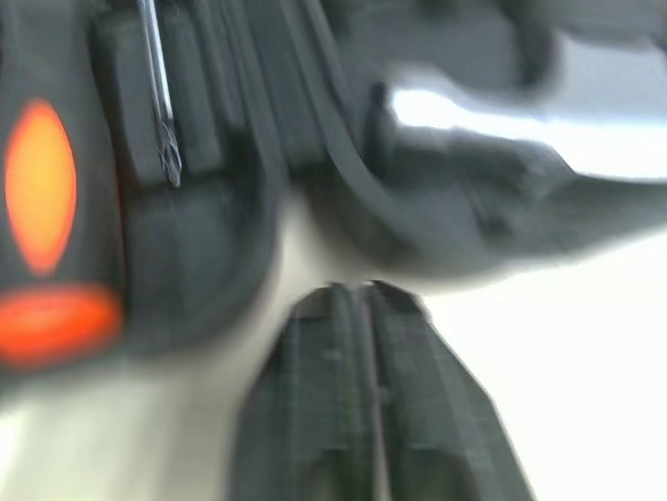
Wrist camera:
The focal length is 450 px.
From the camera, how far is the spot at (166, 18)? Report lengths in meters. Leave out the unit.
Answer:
0.115
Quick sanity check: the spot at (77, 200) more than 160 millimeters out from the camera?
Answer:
No.
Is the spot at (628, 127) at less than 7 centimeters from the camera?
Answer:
No.
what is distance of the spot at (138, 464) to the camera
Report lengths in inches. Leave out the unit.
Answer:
3.4
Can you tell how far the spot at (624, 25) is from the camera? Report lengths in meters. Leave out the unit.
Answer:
0.114
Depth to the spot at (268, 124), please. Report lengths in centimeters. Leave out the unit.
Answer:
9.7
